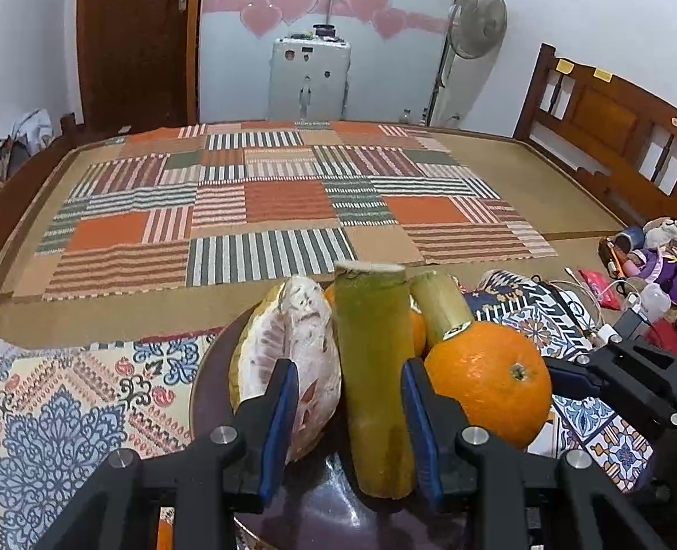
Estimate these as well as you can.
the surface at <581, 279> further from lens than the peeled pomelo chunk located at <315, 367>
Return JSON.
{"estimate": true}
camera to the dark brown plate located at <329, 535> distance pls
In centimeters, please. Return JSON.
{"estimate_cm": 13.4}
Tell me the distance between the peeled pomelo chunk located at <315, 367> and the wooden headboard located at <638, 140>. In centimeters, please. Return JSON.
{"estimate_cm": 142.4}
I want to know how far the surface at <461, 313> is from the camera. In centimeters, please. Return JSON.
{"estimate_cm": 20.4}
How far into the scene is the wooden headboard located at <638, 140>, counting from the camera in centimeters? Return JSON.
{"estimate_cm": 86.5}
